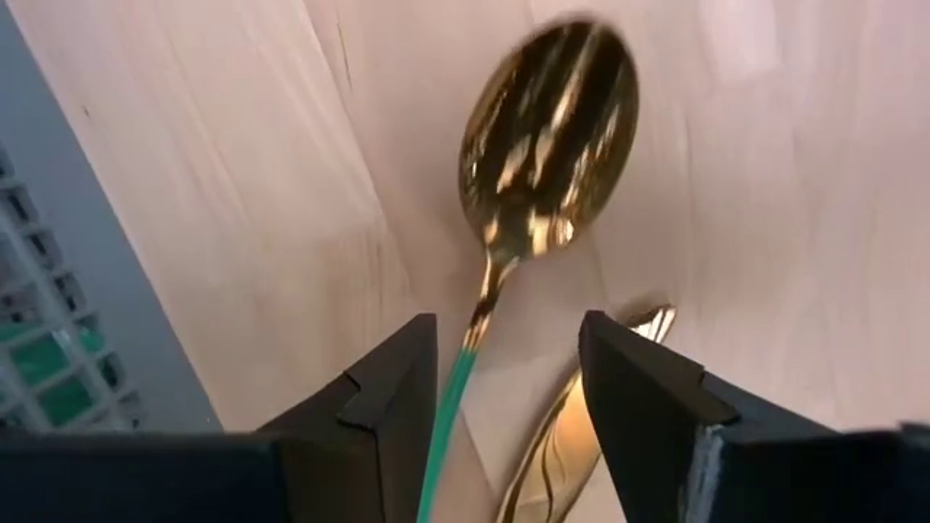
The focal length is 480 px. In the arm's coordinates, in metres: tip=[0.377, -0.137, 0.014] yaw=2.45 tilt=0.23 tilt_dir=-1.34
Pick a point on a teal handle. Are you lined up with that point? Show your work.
Teal handle: pixel (459, 379)
Where the gripper would land: (512, 314)
Offset right in the image ≈ -0.014 m
Offset up in the image ≈ -0.019 m
Image right, in the arm's axes = (cos(yaw), sin(yaw)) = (cos(2.45), sin(2.45)) = (-0.770, 0.638)
Image up, in the arm's axes = (-sin(yaw), cos(yaw)) = (-0.638, -0.770)
Move = offset right × image right + offset up × image up = -0.014 × (-0.770, 0.638) + (-0.019) × (-0.638, -0.770) = (0.023, 0.006) m
Goal = tip + move = (0.377, -0.137) + (0.023, 0.006) = (0.400, -0.131) m
Length of the move = √(0.023² + 0.006²) = 0.024 m
Lined up (within 0.02 m)? 0.024 ≥ 0.02, so no
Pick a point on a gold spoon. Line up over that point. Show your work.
Gold spoon: pixel (552, 124)
Where the gripper would land: (512, 314)
Offset right in the image ≈ 0.009 m
Offset up in the image ≈ 0.047 m
Image right, in the arm's axes = (cos(yaw), sin(yaw)) = (cos(2.45), sin(2.45)) = (-0.770, 0.638)
Image up, in the arm's axes = (-sin(yaw), cos(yaw)) = (-0.638, -0.770)
Move = offset right × image right + offset up × image up = 0.009 × (-0.770, 0.638) + 0.047 × (-0.638, -0.770) = (-0.037, -0.030) m
Goal = tip + move = (0.377, -0.137) + (-0.037, -0.030) = (0.340, -0.167) m
Length of the move = √((-0.037)² + (-0.030)²) = 0.048 m
Already lined up (within 0.02 m)? 0.048 ≥ 0.02, so no
